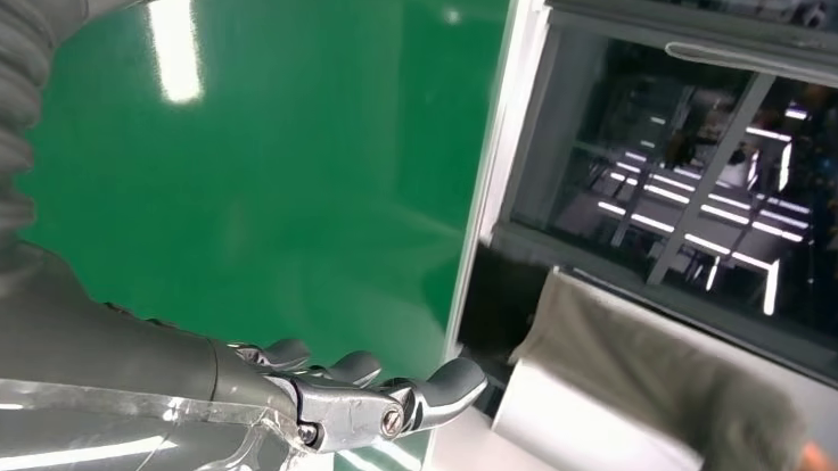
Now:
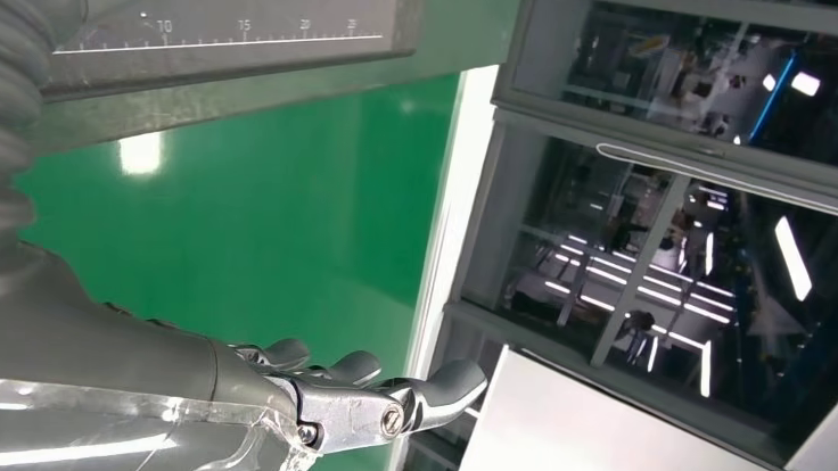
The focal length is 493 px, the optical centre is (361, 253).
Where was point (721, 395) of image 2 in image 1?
[786, 313]
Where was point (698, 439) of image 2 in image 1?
[757, 360]
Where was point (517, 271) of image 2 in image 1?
[570, 190]
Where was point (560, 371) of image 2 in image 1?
[613, 291]
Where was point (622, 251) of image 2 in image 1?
[685, 168]
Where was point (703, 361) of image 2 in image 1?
[768, 281]
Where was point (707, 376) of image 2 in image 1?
[772, 295]
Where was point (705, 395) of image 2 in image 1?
[768, 313]
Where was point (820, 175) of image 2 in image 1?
out of view
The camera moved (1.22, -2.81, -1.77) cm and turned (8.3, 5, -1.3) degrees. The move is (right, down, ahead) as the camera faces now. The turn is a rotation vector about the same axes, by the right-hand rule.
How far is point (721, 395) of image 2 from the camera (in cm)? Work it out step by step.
In image 1: (786, 313)
Lens distortion: small
Corrected for the turn = (786, 313) rotated by (-8.3, -5, 1.3) degrees = (725, 390)
Parallax in y = 390 - 395 = -5 px, too small to triangulate
Depth by eye ~ 262.2 cm
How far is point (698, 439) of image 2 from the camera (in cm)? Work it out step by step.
In image 1: (757, 360)
Lens distortion: small
Corrected for the turn = (757, 360) rotated by (-8.3, -5, 1.3) degrees = (702, 437)
Parallax in x = 702 - 698 = 4 px, too small to triangulate
Depth by eye ~ 252.2 cm
